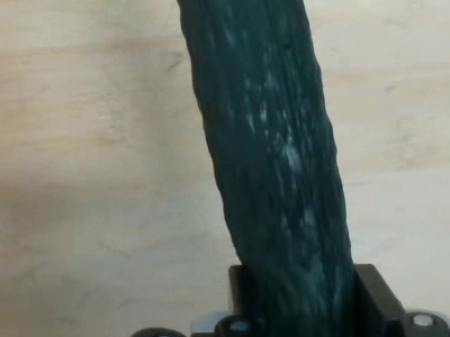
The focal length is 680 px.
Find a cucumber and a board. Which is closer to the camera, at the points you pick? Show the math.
Cucumber: pixel (268, 138), depth ≈ 17.0 cm
Board: pixel (82, 182), depth ≈ 31.6 cm
Comparison: 17.0 < 31.6
Closer: cucumber
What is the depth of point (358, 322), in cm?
17.9
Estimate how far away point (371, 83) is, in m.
0.308
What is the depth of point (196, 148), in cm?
31.3
